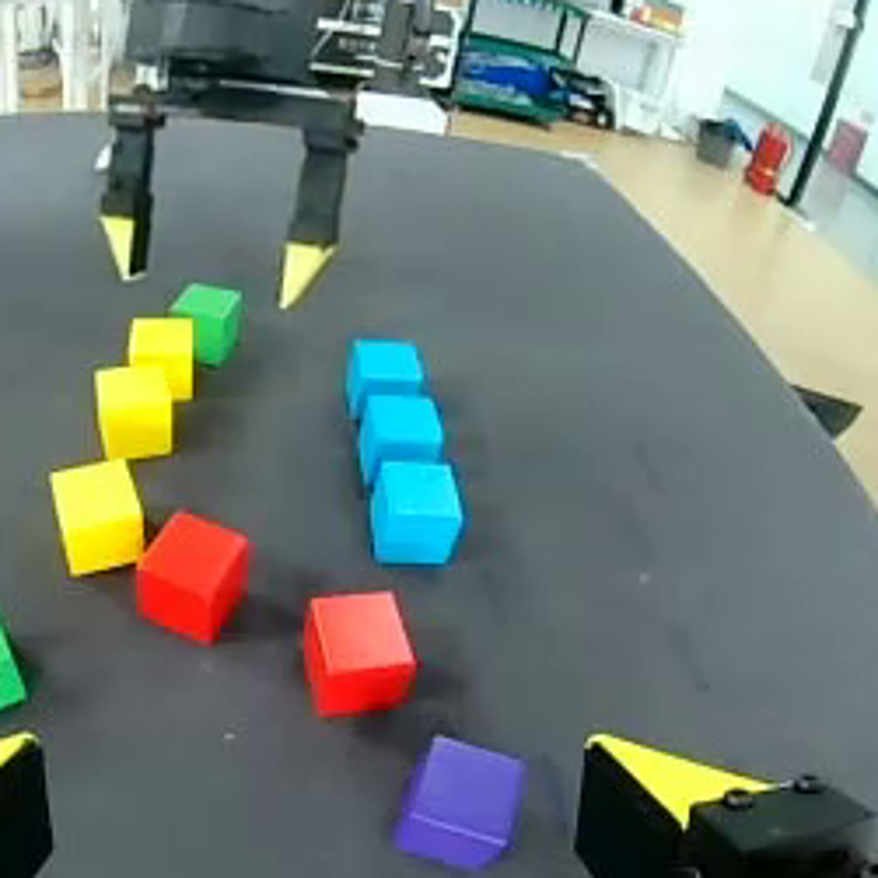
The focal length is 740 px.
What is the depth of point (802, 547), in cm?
34.7
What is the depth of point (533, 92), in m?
3.85
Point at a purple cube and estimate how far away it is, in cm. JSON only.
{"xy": [463, 802], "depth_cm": 20.0}
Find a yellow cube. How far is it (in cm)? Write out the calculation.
Position in the image: (96, 498)
Edge pixels: (89, 467), (111, 566)
Apparent span = sqrt((111 - 89)**2 + (566 - 467)**2) = 101 px
Actual span ~ 3.9 cm
Depth = focal length * actual span / apparent span = 740 * 3.9 / 101 = 28.6 cm
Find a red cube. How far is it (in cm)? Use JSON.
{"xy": [362, 662], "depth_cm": 23.2}
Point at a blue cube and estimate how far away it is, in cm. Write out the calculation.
Position in the image: (414, 494)
Edge pixels: (416, 463), (416, 564)
Apparent span = 564 - 463 = 101 px
Actual span ~ 4.1 cm
Depth = focal length * actual span / apparent span = 740 * 4.1 / 101 = 30.0 cm
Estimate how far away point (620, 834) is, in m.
0.09
